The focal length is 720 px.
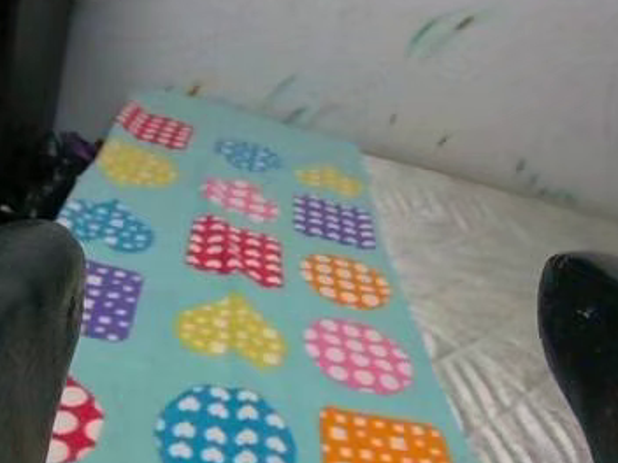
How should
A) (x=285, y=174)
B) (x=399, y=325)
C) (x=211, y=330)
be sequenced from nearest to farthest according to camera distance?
(x=211, y=330), (x=399, y=325), (x=285, y=174)

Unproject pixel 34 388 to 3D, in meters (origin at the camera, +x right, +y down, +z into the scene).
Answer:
(-0.031, 0.018, 0.079)

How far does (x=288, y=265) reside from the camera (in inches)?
36.89

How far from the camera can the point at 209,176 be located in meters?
1.090

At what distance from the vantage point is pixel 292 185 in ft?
3.825

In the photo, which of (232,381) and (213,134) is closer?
(232,381)

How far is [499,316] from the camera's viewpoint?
1.007 m

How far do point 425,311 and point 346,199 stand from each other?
297 millimetres

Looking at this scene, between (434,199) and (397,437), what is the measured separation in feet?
2.327

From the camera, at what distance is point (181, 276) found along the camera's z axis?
2.744 ft

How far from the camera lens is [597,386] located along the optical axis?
8.9 centimetres

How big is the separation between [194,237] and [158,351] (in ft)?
0.793

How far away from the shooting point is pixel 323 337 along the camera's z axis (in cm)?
82.1

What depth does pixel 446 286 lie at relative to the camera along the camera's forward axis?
103.9 cm

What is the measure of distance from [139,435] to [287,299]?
0.304 metres

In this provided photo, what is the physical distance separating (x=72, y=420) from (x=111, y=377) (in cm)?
6.7

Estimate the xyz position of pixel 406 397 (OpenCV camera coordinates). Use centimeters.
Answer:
(10.3, 17.7, 77.2)

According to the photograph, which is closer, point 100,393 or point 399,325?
point 100,393

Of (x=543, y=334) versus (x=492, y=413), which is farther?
(x=492, y=413)

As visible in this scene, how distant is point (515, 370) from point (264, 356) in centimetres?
33.0

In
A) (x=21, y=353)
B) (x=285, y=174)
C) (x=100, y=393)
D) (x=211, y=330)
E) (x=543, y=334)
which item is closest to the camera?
(x=21, y=353)

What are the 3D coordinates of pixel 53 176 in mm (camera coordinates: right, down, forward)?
(-378, -82, 1047)

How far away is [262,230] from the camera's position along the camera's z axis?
996 mm
